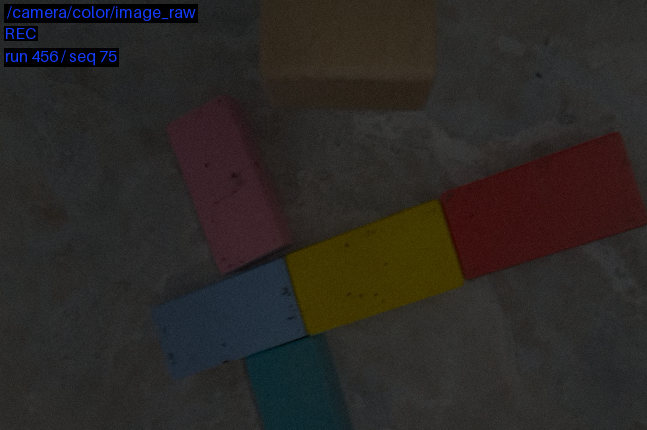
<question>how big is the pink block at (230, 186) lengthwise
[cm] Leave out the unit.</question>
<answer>6.0</answer>
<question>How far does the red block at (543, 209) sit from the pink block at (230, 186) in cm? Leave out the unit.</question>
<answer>11.4</answer>
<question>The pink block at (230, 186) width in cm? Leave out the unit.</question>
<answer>3.1</answer>
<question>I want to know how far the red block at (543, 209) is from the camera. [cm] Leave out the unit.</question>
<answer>16.6</answer>
